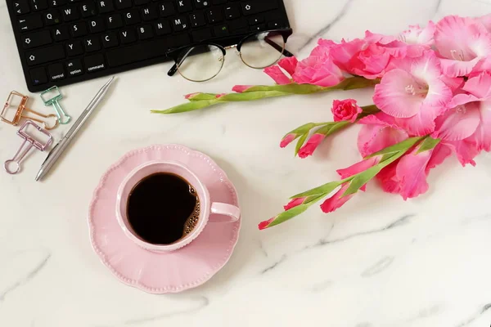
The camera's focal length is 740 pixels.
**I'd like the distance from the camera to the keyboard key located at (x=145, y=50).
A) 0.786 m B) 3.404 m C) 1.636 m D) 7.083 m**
A

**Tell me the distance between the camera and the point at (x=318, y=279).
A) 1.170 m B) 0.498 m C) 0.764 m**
C

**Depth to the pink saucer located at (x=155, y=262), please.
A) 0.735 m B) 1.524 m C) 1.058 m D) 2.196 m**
A

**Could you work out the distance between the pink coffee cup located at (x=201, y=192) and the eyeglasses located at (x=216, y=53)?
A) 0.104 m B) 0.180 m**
B

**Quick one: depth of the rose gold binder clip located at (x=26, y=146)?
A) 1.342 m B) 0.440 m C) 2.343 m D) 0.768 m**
D

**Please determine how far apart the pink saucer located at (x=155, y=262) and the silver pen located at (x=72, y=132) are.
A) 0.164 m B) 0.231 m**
A

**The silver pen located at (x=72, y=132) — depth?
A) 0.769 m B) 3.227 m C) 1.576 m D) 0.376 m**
A

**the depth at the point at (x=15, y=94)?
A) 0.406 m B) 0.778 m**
B

